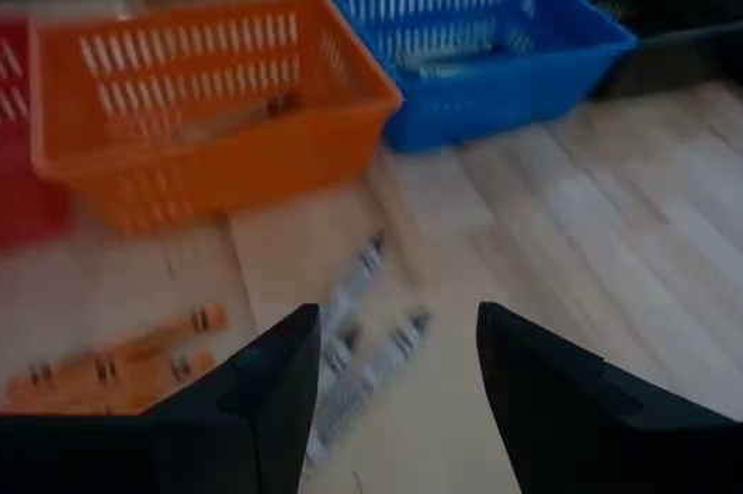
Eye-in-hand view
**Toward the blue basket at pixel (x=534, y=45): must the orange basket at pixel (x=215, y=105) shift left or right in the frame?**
right

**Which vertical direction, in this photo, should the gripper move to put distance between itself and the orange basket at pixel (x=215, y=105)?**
down

